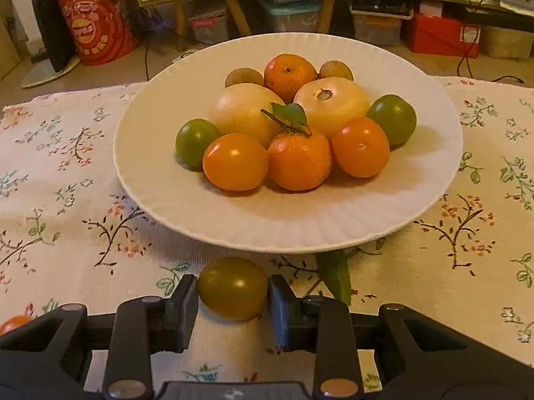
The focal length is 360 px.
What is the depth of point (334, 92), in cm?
20.5
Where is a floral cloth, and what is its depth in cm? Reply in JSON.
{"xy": [513, 259], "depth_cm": 15.1}
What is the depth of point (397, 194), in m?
0.16
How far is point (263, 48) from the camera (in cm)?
27.0
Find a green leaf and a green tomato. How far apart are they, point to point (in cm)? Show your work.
Green leaf: pixel (290, 113), depth ≈ 18.9 cm
Green tomato: pixel (196, 135), depth ≈ 19.7 cm
Offset in the image plane ≈ 5.2 cm
Depth offset = 19.7 − 18.9 = 0.8 cm
Straight-line distance = √(offset in the image plane² + depth offset²) = √(5.2² + 0.8²) = 5.3 cm
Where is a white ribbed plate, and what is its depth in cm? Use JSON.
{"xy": [349, 211], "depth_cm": 16.4}
